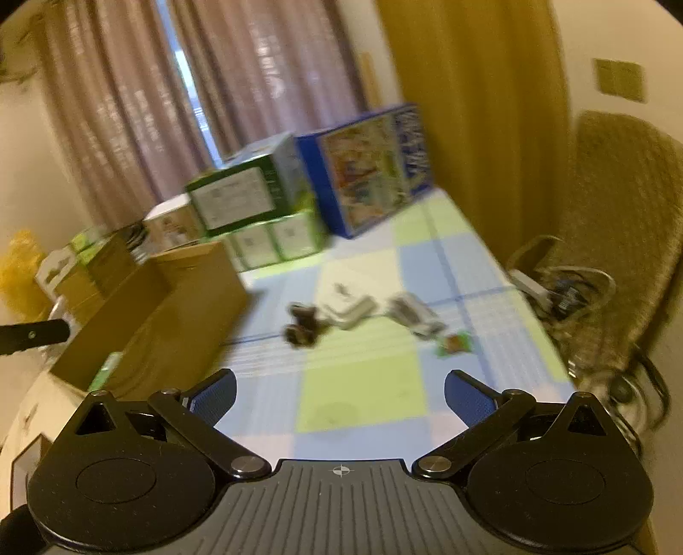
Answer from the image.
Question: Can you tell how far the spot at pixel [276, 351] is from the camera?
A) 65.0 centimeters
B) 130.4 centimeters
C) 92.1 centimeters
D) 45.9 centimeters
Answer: D) 45.9 centimeters

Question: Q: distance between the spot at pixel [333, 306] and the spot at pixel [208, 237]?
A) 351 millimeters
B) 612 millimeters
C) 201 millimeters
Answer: A) 351 millimeters

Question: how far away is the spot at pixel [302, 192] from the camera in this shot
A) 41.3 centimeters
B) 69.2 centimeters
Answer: B) 69.2 centimeters

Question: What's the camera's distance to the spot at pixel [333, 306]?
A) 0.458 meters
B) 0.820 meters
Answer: A) 0.458 meters

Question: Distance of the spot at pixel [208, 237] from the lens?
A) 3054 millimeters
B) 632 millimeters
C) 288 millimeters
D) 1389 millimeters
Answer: B) 632 millimeters

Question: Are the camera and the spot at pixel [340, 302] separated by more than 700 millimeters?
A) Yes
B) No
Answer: B) No

